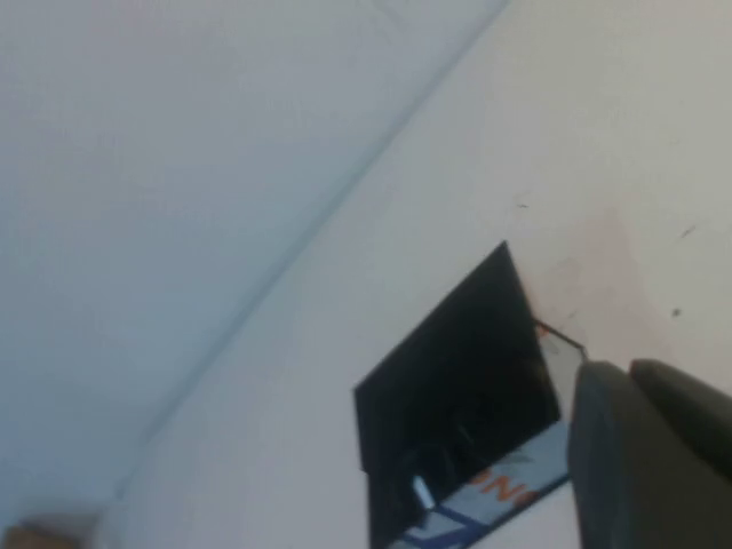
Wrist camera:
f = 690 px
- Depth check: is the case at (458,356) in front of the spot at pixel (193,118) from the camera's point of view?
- Yep
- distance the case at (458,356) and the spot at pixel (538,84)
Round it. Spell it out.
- Twenty-seven centimetres
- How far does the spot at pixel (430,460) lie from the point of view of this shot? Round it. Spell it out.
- Forty centimetres
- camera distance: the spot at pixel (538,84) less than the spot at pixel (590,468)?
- Nope
